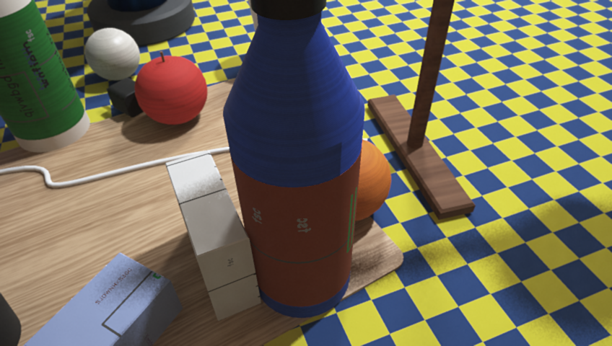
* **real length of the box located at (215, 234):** 11 cm.
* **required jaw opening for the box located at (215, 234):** 3 cm.
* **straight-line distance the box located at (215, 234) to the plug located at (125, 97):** 25 cm.
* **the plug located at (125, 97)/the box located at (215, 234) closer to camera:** The box.
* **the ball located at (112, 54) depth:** 46 cm.
